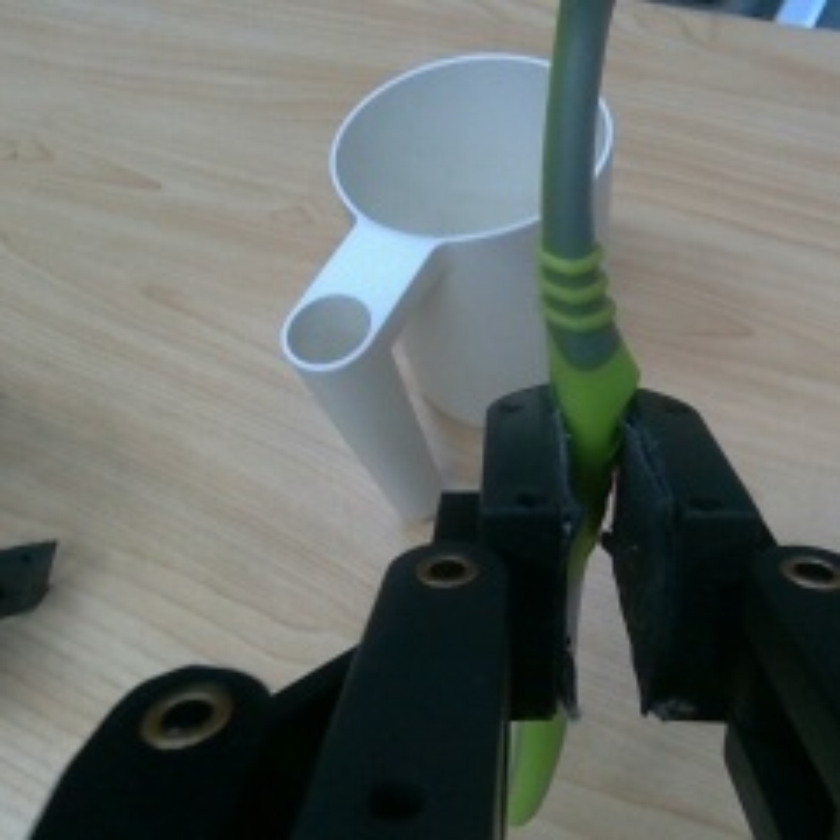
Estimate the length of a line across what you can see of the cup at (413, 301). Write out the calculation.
Real size ~ 13.3 cm
Edges: (411, 516), (416, 71)
Apparent size = sqrt((416 - 411)**2 + (516 - 71)**2) = 445 px
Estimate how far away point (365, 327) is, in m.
0.179
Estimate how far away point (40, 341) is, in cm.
31.3
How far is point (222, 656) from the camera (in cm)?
23.5
